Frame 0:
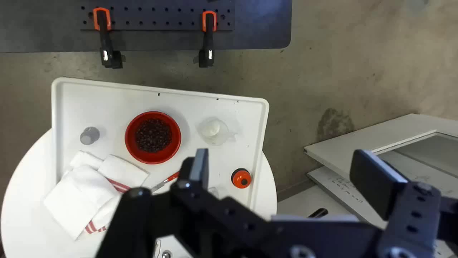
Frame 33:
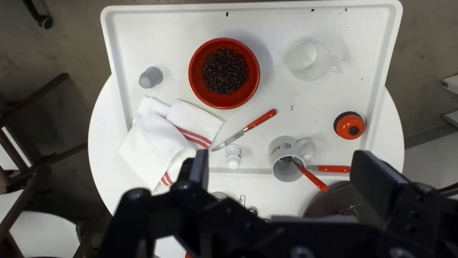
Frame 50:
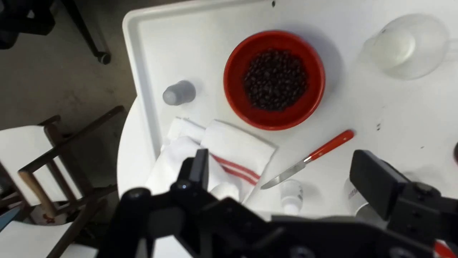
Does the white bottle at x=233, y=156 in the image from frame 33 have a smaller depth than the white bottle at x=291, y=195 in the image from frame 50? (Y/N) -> N
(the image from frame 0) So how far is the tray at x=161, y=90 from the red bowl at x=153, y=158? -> 21.6 centimetres
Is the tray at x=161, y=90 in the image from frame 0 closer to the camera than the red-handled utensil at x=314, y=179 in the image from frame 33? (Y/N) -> N
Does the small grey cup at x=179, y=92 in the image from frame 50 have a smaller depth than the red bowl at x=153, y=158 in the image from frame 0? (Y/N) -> Y
